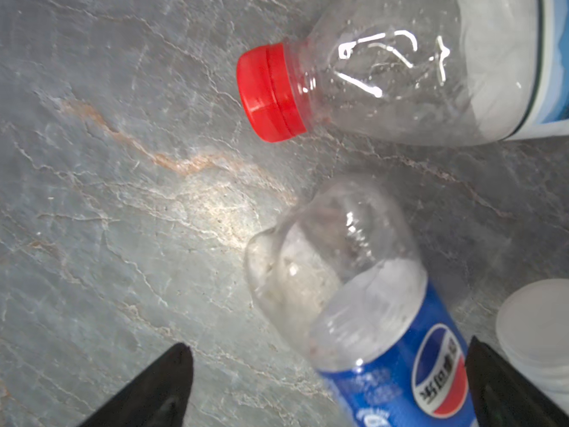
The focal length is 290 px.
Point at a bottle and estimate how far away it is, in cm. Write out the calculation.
Pixel: (419, 412)
Endpoints: (325, 380), (438, 297)
Size in the image = sqrt((438 - 325)^2 + (380 - 297)^2) = 140 px
Real size ≈ 4.7 cm
Distance from the camera = focal length * real size / size in the image = 290 * 4.7 / 140 = 9.7 cm
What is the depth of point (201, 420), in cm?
18.6
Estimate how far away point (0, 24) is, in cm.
14.8
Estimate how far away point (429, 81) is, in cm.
8.8
